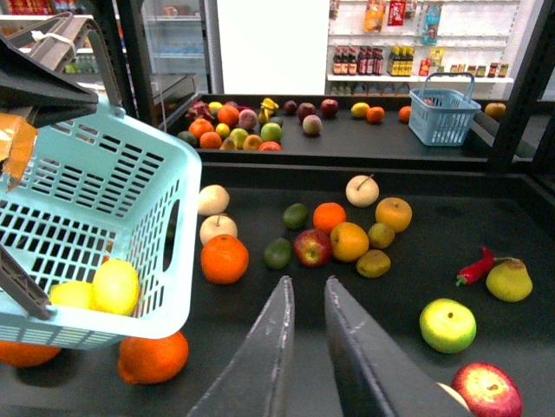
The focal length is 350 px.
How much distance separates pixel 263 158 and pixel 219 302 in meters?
0.575

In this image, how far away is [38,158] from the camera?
1.529ft

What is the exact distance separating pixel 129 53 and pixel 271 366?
1042 millimetres

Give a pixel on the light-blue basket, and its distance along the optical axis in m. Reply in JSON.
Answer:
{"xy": [131, 174], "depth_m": 0.515}

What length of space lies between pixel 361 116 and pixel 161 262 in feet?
4.788

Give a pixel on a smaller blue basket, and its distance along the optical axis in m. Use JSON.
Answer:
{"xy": [442, 117], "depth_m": 1.312}

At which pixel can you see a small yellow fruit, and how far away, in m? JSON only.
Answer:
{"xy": [381, 235], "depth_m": 0.782}

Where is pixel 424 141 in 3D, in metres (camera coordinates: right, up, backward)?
(0.587, 0.286, -1.375)

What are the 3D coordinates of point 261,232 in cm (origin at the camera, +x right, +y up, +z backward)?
(-4.0, -4.8, -85.3)

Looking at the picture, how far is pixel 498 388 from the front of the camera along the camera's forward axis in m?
0.452

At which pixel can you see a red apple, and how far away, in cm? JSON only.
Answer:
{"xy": [312, 248], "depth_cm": 72.1}

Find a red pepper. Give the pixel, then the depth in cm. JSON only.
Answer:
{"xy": [474, 268], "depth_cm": 70.6}

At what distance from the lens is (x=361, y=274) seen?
2.372 feet

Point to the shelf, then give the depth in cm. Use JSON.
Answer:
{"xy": [416, 278], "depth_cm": 71.5}

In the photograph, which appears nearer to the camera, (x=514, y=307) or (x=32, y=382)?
(x=32, y=382)

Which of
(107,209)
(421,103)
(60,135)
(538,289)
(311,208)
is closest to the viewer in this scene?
(60,135)

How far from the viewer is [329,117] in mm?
1675

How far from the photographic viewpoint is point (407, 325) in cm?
61.3

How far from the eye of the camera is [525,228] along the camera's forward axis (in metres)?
0.860

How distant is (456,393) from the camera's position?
0.461 m

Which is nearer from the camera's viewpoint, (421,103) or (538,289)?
(538,289)

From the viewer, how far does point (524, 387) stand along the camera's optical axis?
51.3cm

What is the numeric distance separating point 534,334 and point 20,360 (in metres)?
0.828
